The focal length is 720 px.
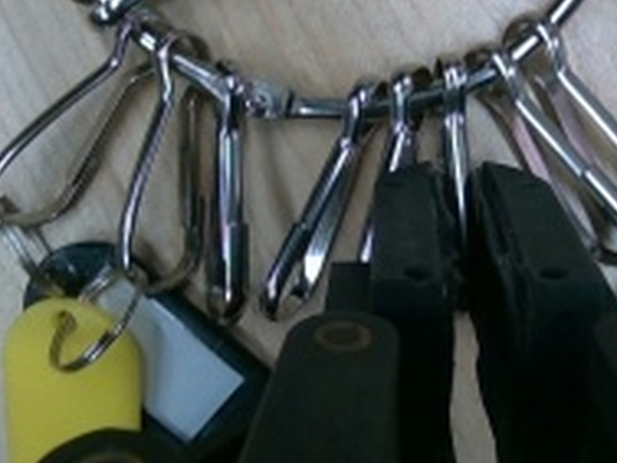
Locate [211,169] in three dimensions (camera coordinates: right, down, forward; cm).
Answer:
(-1.5, -1.0, 11.3)

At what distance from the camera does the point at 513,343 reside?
0.074m

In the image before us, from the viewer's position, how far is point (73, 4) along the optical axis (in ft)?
0.365

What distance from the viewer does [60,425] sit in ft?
0.378

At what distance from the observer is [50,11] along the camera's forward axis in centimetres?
11.2

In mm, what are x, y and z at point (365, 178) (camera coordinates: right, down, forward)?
(9, -8, 111)

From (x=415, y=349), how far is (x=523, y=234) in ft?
0.058

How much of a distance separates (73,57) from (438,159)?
58mm

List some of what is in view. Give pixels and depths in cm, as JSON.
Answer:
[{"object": "tags", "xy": [70, 382], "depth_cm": 11.4}]

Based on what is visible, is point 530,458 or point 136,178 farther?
point 136,178

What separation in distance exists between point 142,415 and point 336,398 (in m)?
0.065

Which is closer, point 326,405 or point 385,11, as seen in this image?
point 326,405

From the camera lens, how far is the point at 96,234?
4.61 inches

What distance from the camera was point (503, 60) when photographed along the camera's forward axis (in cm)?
10.4

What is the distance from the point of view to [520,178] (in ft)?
0.335

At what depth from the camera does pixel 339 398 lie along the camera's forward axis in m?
0.063

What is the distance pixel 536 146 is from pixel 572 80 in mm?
11
